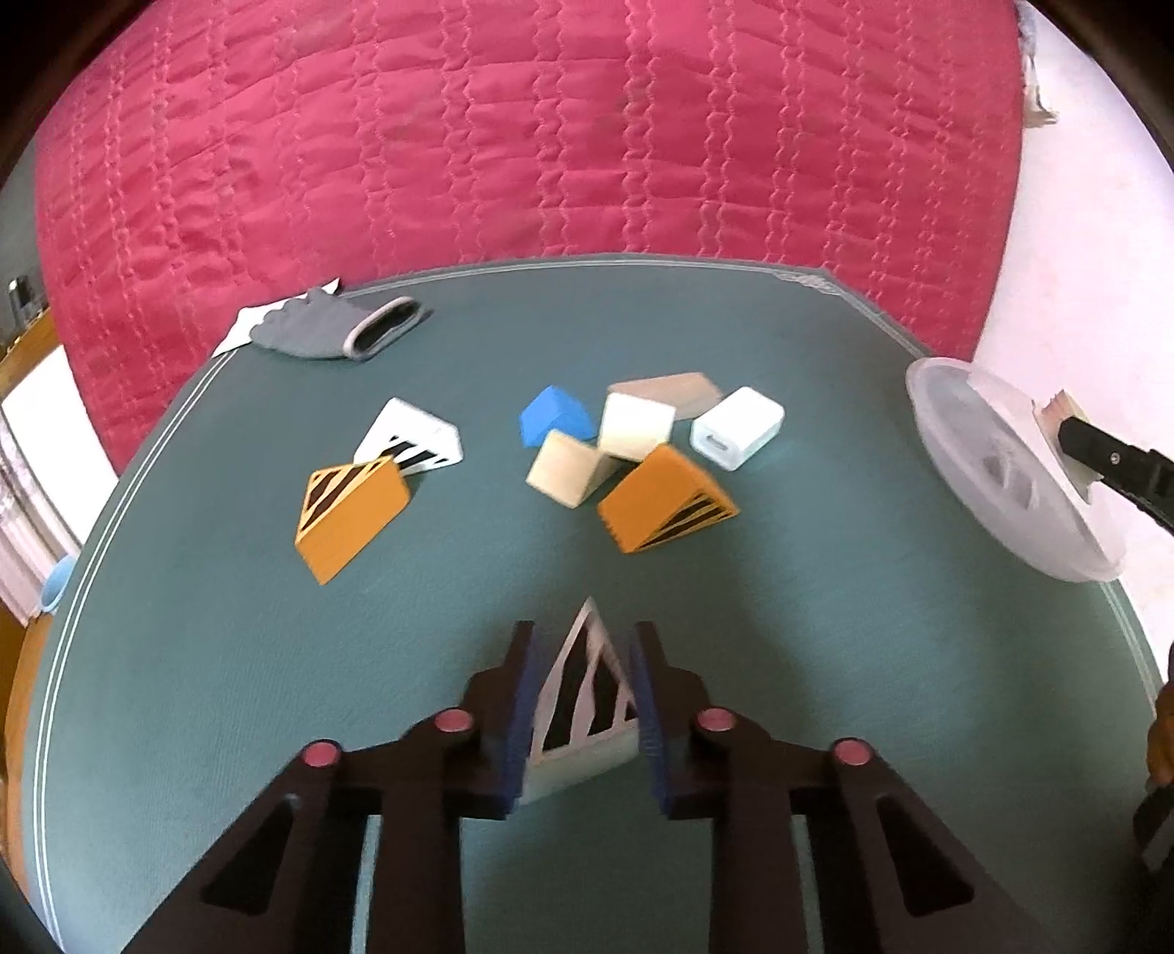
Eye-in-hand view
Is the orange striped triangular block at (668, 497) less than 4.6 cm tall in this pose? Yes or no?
yes
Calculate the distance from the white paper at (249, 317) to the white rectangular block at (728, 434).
approx. 54.3 cm
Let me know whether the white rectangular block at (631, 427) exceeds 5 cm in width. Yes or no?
no
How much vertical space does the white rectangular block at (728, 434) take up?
approx. 2.3 cm
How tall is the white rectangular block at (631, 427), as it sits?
approx. 3.7 cm
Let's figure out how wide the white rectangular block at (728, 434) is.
approx. 3.1 cm
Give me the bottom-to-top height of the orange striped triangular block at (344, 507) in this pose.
approx. 3.0 cm
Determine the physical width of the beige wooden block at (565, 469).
approx. 3.2 cm
